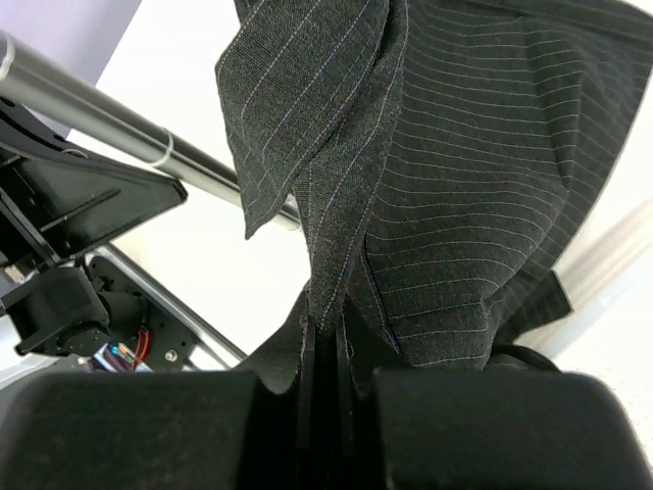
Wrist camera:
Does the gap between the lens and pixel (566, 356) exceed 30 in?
Nope.

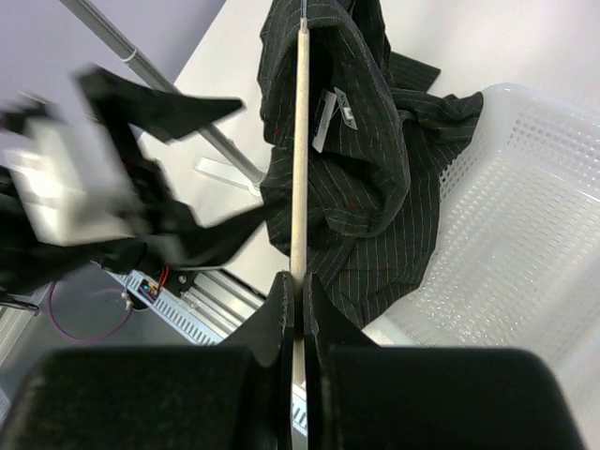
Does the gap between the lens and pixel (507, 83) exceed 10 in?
Yep.

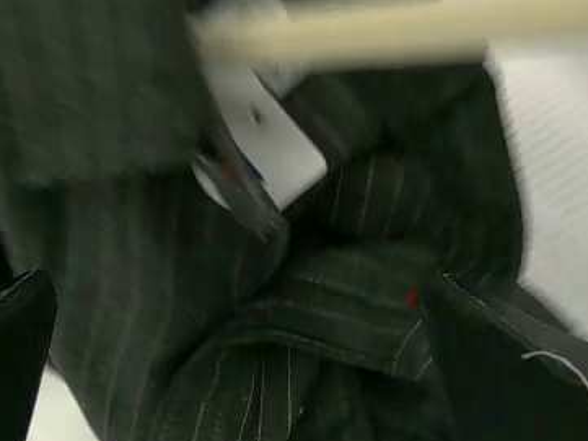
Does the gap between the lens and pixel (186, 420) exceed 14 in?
Nope.

